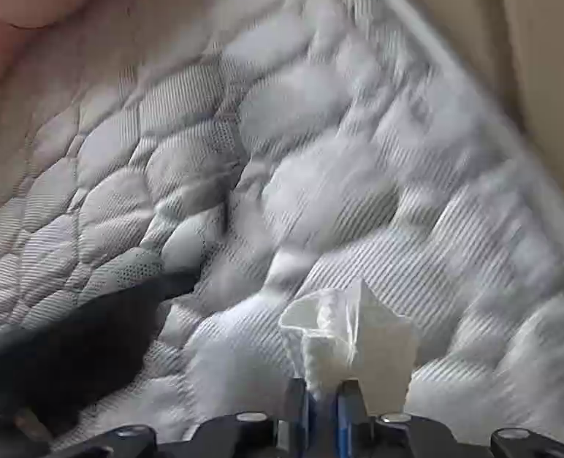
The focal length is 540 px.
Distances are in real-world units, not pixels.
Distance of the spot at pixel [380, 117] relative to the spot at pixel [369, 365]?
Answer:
17.8cm
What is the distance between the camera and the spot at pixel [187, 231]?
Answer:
31.4cm
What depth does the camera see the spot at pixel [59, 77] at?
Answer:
52.4cm
